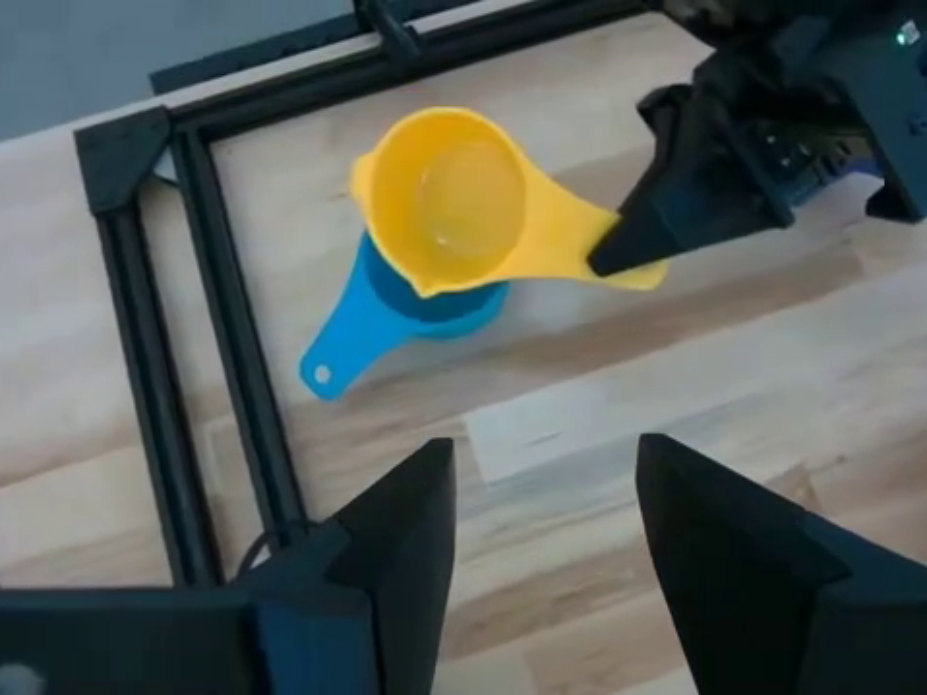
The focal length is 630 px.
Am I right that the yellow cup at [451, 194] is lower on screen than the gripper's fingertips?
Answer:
no
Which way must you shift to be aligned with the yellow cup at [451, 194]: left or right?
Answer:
left
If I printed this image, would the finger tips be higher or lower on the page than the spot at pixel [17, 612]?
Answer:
higher
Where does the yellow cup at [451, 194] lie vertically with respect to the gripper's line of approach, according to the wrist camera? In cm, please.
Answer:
2.6 centimeters up
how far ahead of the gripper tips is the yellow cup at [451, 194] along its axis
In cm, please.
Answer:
20.0 centimeters
